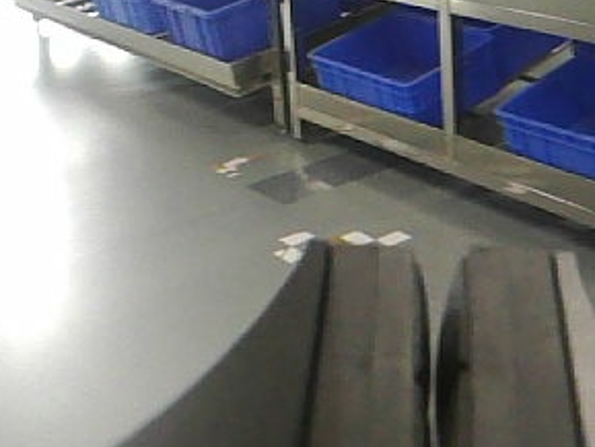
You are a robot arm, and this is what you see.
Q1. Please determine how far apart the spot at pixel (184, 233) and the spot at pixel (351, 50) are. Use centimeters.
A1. About 68.0 centimeters.

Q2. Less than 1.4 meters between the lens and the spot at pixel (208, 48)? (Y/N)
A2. N.

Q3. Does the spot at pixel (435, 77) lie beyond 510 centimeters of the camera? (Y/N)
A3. N.

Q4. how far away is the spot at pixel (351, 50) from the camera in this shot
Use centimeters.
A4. About 264.5 centimeters.

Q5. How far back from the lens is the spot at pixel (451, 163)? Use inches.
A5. About 90.5 inches.

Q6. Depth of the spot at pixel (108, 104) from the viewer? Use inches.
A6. About 128.9 inches.

